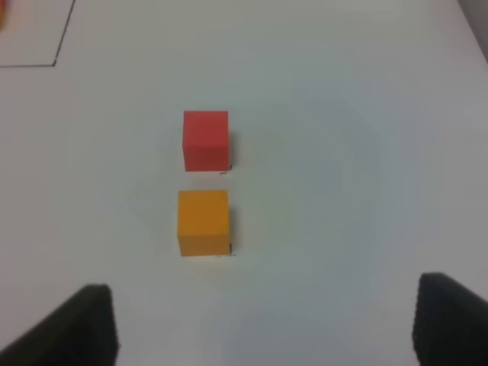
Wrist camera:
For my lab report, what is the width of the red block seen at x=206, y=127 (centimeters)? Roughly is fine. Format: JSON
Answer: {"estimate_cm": 4}
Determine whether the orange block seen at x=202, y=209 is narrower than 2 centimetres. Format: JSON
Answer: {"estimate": false}
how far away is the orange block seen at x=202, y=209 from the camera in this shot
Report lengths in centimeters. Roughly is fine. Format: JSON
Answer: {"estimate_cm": 37}
